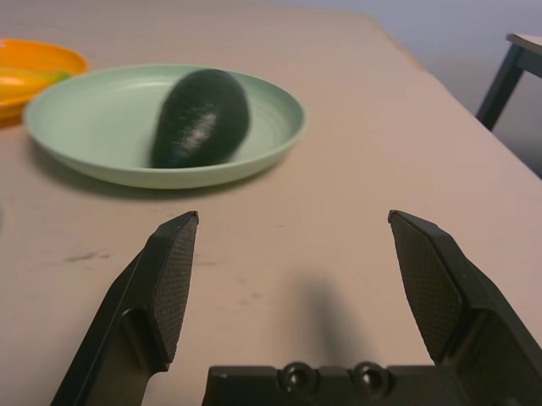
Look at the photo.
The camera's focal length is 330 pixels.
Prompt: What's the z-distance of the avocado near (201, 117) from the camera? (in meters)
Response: About 0.200 metres.

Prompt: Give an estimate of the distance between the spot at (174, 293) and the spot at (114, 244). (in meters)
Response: About 0.101 metres.

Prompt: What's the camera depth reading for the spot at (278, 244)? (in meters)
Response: About 0.193 metres.

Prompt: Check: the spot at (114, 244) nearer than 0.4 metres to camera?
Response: Yep.

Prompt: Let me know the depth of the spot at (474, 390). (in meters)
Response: About 0.079 metres.

